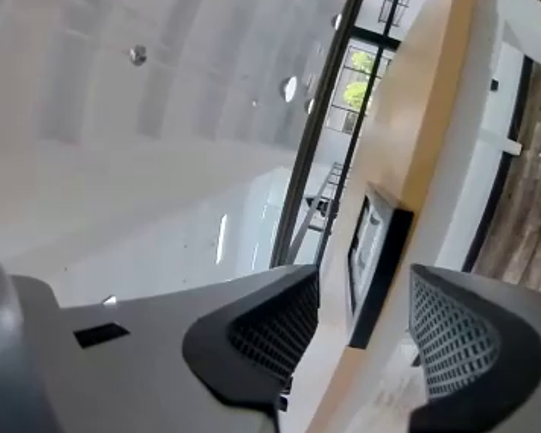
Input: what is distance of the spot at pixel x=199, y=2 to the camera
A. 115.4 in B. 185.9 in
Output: A
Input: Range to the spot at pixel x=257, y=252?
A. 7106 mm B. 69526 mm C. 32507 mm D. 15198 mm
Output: A
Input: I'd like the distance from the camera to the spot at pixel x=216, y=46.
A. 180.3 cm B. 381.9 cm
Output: B
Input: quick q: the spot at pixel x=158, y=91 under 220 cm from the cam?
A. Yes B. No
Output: B
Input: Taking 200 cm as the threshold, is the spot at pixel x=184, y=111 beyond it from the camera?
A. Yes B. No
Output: A
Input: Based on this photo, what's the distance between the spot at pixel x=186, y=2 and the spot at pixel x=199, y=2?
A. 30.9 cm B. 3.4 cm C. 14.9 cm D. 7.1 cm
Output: A
